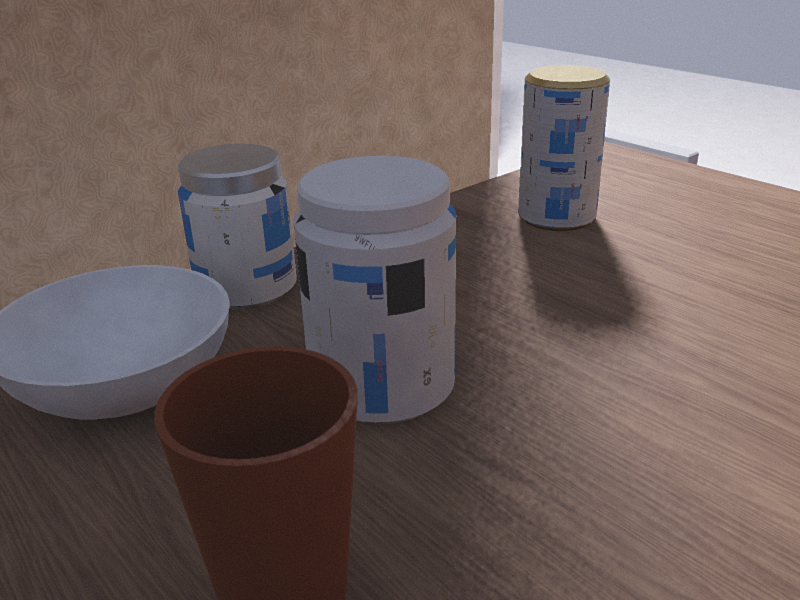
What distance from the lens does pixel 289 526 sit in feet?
0.850

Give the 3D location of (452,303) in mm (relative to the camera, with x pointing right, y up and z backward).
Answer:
(28, -2, -413)

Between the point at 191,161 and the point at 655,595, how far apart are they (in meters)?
0.378

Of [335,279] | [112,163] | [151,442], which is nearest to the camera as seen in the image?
[335,279]

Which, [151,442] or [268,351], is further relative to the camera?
[151,442]

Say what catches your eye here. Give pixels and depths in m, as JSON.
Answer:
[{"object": "can", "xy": [562, 146], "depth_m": 0.607}, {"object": "bowl", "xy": [109, 339], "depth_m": 0.493}]

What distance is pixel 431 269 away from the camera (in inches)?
15.13

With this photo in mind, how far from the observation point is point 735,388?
1.456 ft

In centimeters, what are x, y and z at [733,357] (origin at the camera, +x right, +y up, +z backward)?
(20.2, -3.5, -47.2)

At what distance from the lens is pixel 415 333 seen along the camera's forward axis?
395 millimetres

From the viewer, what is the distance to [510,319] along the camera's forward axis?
1.704 feet

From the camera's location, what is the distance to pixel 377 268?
0.372m

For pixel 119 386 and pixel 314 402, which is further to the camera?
pixel 119 386

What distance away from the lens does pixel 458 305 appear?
53.8 cm

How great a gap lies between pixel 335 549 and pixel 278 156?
1.021ft

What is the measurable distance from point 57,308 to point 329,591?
0.940ft

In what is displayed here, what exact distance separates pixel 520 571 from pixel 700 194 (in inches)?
19.10

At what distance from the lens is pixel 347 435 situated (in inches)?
10.29
